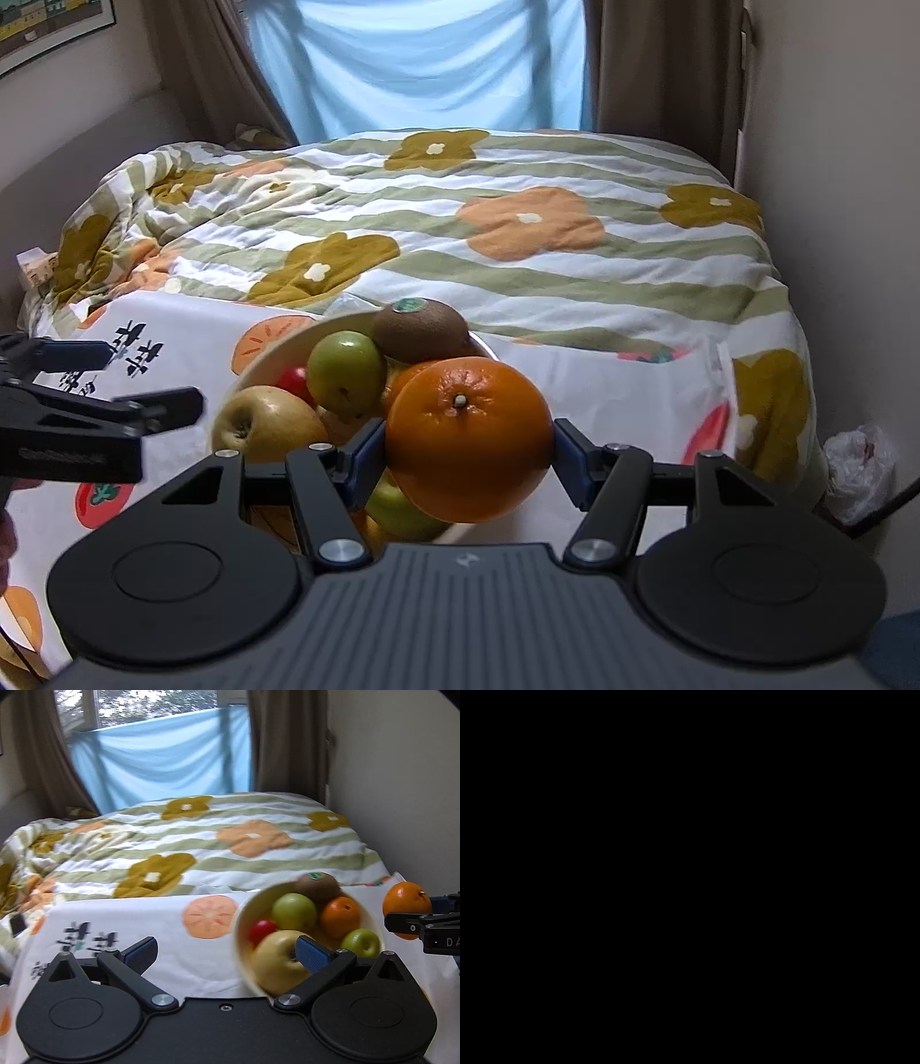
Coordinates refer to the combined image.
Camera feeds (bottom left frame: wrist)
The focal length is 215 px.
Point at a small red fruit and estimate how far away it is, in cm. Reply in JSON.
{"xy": [262, 930], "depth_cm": 25.2}
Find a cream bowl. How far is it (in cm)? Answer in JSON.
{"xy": [238, 920], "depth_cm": 25.8}
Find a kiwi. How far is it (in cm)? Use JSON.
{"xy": [318, 886], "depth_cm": 25.8}
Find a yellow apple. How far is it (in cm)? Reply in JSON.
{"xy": [276, 963], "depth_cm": 18.3}
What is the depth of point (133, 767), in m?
1.238
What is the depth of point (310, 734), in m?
1.015
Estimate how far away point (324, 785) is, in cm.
119.0
